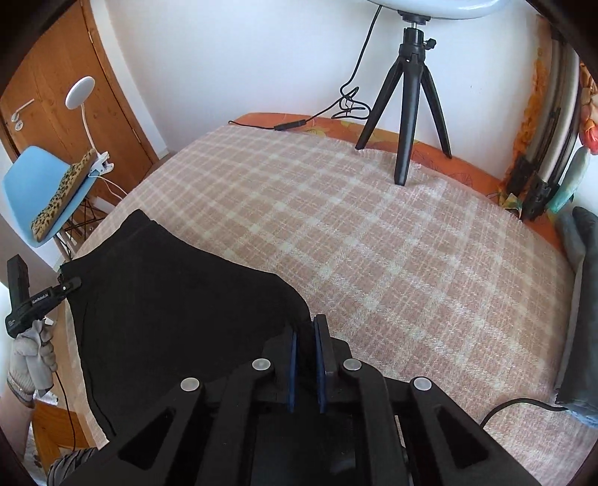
* **estimated depth of point (x=315, y=73):** 33.0cm
* **point (x=399, y=358) depth (from camera):** 15.0cm
* **point (x=185, y=192) depth estimate:** 32.8cm
* **distance camera to point (x=466, y=156):** 26.3cm
